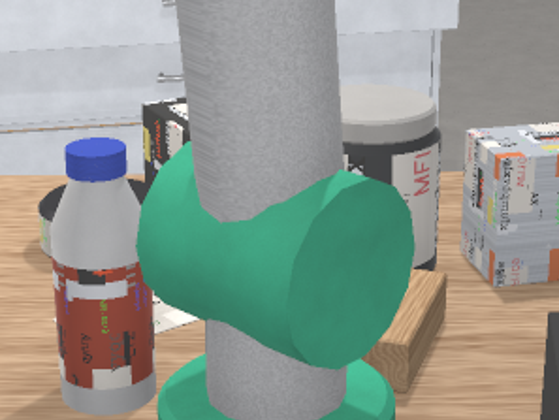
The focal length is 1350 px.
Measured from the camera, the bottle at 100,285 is 66.7 cm away.
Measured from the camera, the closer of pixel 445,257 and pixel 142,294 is pixel 142,294.
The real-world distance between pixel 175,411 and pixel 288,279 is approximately 10.9 cm.
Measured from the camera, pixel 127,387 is 69.1 cm away.
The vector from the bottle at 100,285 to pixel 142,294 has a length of 2.5 cm.
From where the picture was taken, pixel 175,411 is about 62.7 cm away.
